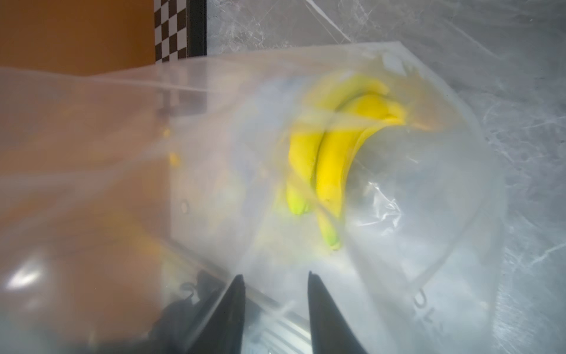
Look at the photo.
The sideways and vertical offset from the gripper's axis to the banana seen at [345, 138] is 75 mm to the right and 20 mm up.
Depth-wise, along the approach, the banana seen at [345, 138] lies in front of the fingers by 155 mm.
